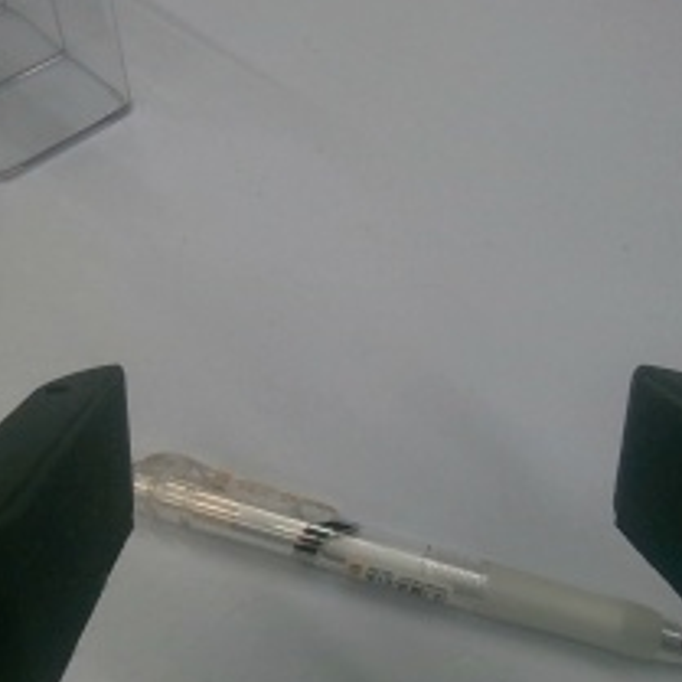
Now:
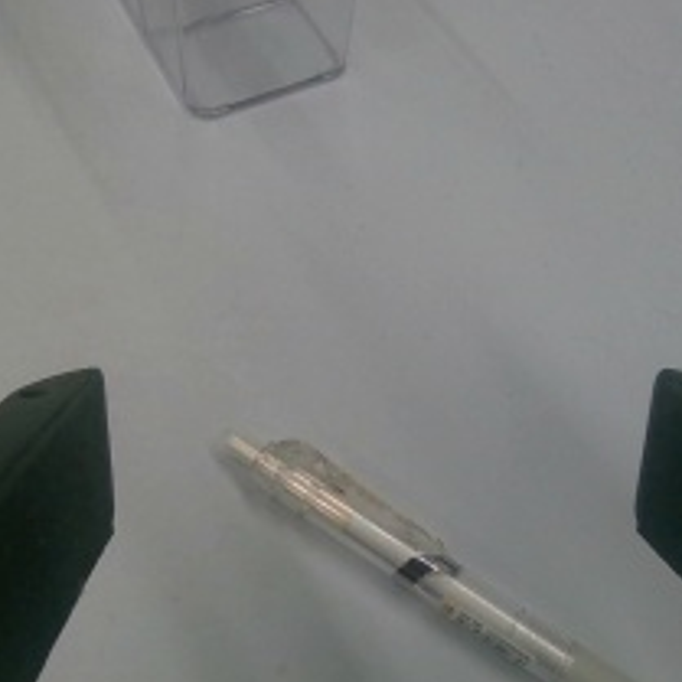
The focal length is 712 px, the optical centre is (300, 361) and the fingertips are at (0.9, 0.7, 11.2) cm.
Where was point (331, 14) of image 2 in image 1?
[105, 60]
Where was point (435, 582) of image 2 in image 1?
[335, 546]
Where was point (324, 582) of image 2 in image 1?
[227, 584]
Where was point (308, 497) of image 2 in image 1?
[186, 503]
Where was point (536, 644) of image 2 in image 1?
[449, 574]
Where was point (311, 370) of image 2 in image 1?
[164, 385]
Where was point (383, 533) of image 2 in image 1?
[271, 515]
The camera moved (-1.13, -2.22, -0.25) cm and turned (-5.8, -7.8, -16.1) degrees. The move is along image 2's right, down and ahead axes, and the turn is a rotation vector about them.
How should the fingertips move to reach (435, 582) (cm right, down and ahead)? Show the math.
Same point in image 1: (335, 546)
Lens distortion: small
With the camera's turn undone = (335, 546) rotated by (5.8, 7.8, 16.1) degrees = (388, 489)
Shift in y = 489 − 582 = -93 px
Pixels from centre = 489 − 361 = 128 px
Depth = (focal length × move down − pixels from centre × move ahead) / shift = (712 × (-2.22) − 128 × (-0.25)) / (-93) = (-1580.64 − (-32)) / (-93) = -1548.64 / (-93) = 16.7 cm
Right of the camera = (x − centre x) × depth / focal length = (435 − 300) × 16.7 / 712 = 3.2 cm
Down from the camera = (y − centre y) × depth / focal length = (582 − 361) × 16.7 / 712 = 5.2 cm
Offset = (right, down, depth) − fingertips = (3.2, 5.2, 16.7) − (0.9, 0.7, 11.2) = (2.3, 4.5, 5.5) cm
Between the fingers? no
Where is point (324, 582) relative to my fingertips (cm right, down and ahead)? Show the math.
Same point in image 1: (227, 584)
Lens distortion: small
With the camera's turn undone = (227, 584) rotated by (5.8, 7.8, 16.1) degrees = (277, 492)
Shift in y = 492 − 582 = -90 px
Pixels from centre = 492 − 361 = 131 px
Depth = (focal length × move down − pixels from centre × move ahead) / shift = (712 × (-2.22) − 131 × (-0.25)) / (-90) = (-1580.64 − (-32.75)) / (-90) = -1547.89 / (-90) = 17.2 cm
Right of the camera = (x − centre x) × depth / focal length = (324 − 300) × 17.2 / 712 = 0.6 cm
Down from the camera = (y − centre y) × depth / focal length = (582 − 361) × 17.2 / 712 = 5.3 cm
Offset = (right, down, depth) − fingertips = (0.6, 5.3, 17.2) − (0.9, 0.7, 11.2) = (-0.3, 4.6, 6.0) cm
Between the fingers? no
